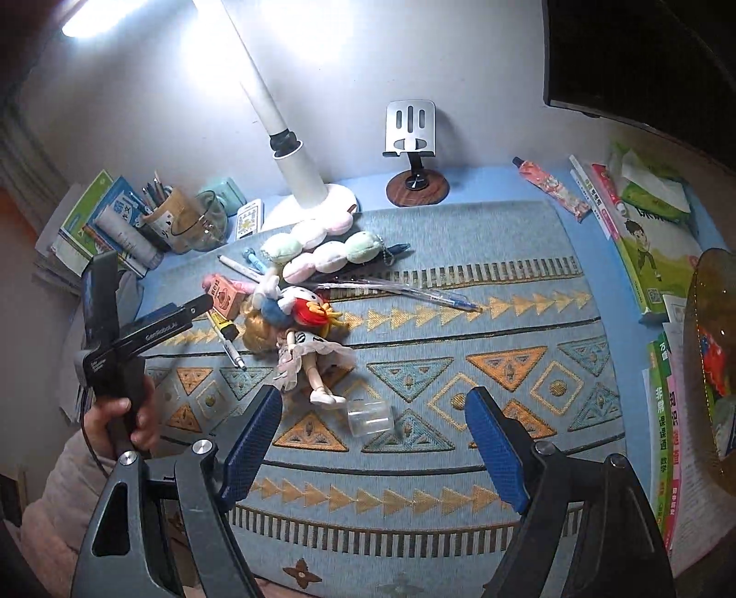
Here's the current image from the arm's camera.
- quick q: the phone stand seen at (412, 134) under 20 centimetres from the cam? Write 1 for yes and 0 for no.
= 0
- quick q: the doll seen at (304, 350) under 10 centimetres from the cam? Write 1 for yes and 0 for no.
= 0
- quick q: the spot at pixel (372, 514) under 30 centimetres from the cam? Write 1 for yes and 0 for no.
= 1
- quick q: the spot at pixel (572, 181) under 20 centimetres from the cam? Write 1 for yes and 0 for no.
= 0
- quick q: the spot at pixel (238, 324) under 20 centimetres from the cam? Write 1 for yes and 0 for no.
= 0
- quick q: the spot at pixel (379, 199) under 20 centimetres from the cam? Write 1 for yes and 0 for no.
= 0
